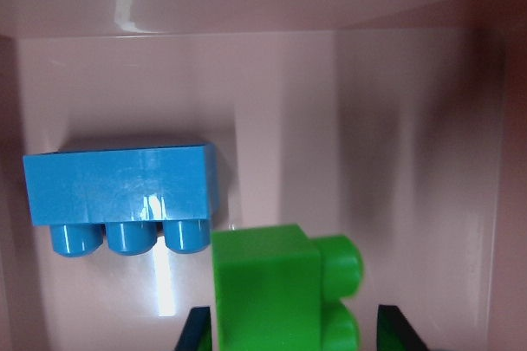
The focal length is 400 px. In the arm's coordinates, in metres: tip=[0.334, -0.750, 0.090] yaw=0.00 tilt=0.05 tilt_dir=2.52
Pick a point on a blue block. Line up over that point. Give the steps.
Blue block: pixel (127, 191)
Spot straight below the gripper: (293, 325)
Gap right in the image ≈ -0.083 m
Gap up in the image ≈ 0.050 m
Image right, in the arm's axes = (cos(yaw), sin(yaw)) = (cos(0.00), sin(0.00)) = (1.000, 0.000)
Image up, in the arm's axes = (-sin(yaw), cos(yaw)) = (0.000, 1.000)
Move = gap right × image right + gap up × image up = -0.083 × (1.000, 0.000) + 0.050 × (0.000, 1.000) = (-0.083, 0.050) m
Goal = tip + move = (0.334, -0.750) + (-0.083, 0.050) = (0.251, -0.700) m
Distance to move = √((-0.083)² + 0.050²) = 0.097 m
Already lined up (within 0.02 m)? 0.097 ≥ 0.02, so no
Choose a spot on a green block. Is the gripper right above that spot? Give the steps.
Green block: pixel (282, 280)
Spot straight below the gripper: (293, 325)
Gap right in the image ≈ -0.004 m
Gap up in the image ≈ 0.027 m
Image right, in the arm's axes = (cos(yaw), sin(yaw)) = (cos(0.00), sin(0.00)) = (1.000, 0.000)
Image up, in the arm's axes = (-sin(yaw), cos(yaw)) = (0.000, 1.000)
Move = gap right × image right + gap up × image up = -0.004 × (1.000, 0.000) + 0.027 × (0.000, 1.000) = (-0.004, 0.027) m
Goal = tip + move = (0.334, -0.750) + (-0.004, 0.027) = (0.330, -0.723) m
Distance to move = √((-0.004)² + 0.027²) = 0.027 m
Lined up (within 0.02 m)? 0.027 ≥ 0.02, so no
